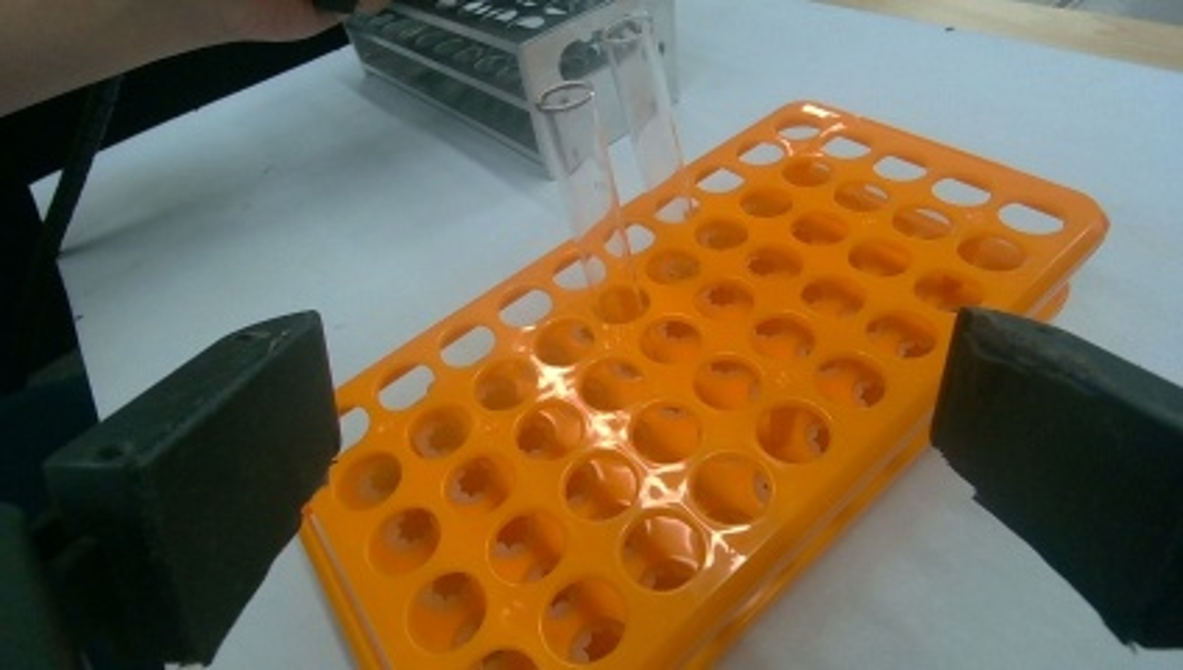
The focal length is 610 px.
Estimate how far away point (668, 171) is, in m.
0.21
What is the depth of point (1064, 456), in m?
0.07
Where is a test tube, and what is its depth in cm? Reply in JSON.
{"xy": [576, 149], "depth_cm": 15.0}
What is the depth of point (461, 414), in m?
0.17
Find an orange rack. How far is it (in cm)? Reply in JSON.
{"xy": [601, 475], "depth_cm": 15.6}
